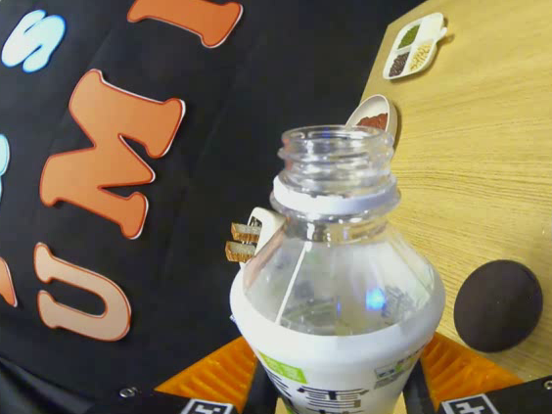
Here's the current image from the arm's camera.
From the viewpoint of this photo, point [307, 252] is eighty-one millimetres away.
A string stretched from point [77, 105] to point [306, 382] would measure seven hundred seventy-one millimetres.
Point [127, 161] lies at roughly six hundred thirty-five millimetres from the camera.
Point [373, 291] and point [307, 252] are twenty millimetres apart.
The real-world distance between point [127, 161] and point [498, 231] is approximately six hundred seventy millimetres.
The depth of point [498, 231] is two hundred forty-three millimetres.
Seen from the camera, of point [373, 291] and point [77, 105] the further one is point [77, 105].
